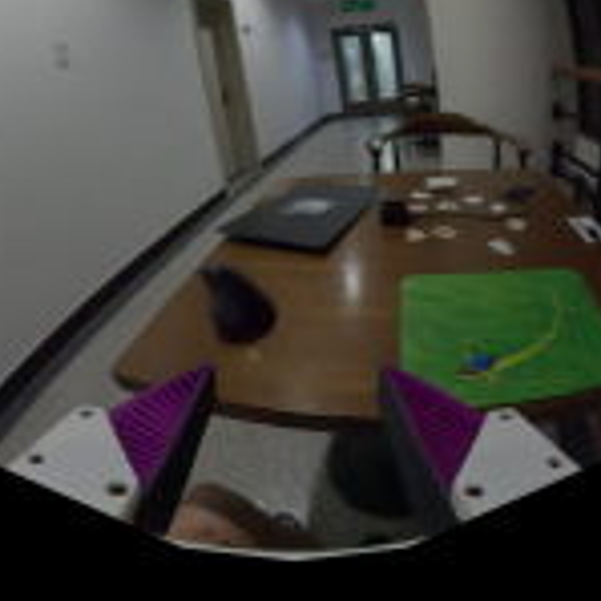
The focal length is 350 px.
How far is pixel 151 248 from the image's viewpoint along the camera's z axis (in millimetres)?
2280

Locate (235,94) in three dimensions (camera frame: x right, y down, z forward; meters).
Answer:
(-0.692, -2.156, 3.246)

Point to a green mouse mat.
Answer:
(510, 324)

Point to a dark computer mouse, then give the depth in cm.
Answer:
(239, 308), 38.5 cm

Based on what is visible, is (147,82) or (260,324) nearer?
(260,324)

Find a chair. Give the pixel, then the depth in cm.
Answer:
(441, 127), 125.3 cm

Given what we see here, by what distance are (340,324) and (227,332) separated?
12.5 cm

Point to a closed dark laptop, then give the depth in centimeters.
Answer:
(300,215), 63.6 centimeters

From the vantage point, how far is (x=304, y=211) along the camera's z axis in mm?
651

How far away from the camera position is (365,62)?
5.61 meters

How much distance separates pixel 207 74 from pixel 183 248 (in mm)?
1765

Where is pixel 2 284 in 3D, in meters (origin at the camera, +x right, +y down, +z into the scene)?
(-1.374, 0.002, 1.185)

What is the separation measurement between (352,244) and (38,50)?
181.9 centimetres

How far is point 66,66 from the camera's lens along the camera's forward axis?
48.45 inches

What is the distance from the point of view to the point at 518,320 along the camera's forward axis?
13.20 inches

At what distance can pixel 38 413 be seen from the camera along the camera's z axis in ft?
4.10

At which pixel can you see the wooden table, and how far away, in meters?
[328, 348], 0.364 meters

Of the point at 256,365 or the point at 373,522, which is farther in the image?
the point at 373,522

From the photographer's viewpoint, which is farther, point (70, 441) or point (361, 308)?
point (361, 308)

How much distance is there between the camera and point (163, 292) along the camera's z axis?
2.03m

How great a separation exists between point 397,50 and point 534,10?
5.68 meters

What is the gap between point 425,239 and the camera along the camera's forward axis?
52.0cm
